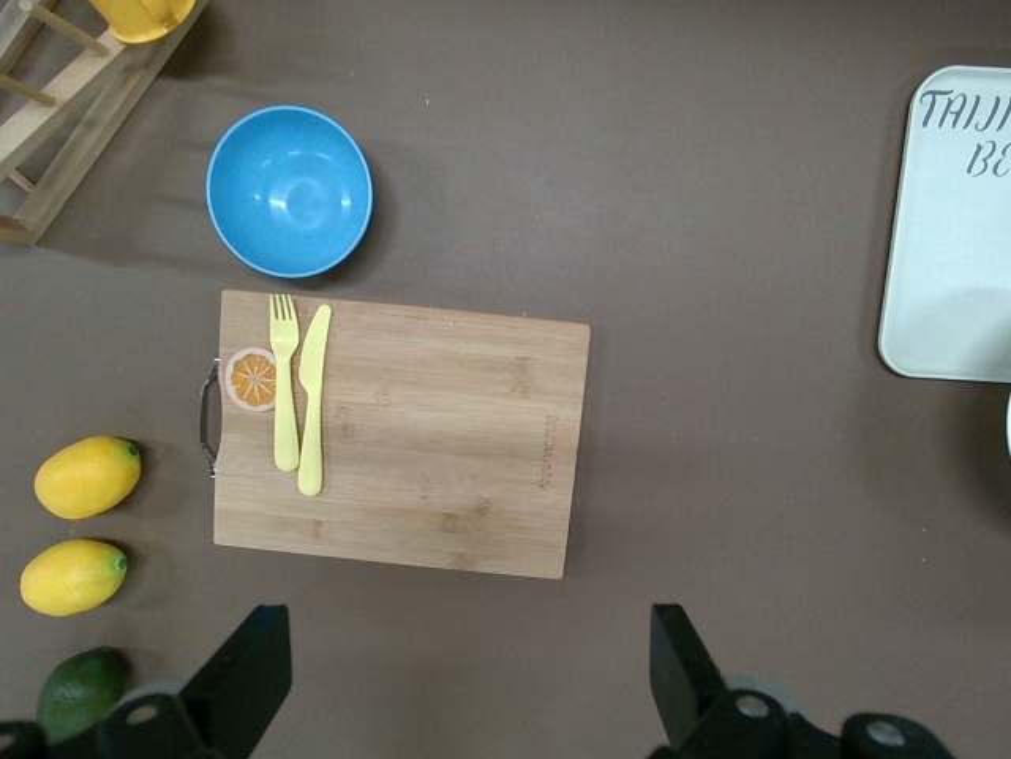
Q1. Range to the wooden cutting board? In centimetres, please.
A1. around 55.1 centimeters

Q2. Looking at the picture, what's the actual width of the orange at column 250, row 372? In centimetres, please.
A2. around 4.8 centimeters

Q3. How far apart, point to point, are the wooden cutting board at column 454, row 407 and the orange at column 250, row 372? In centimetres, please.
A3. around 18.5 centimeters

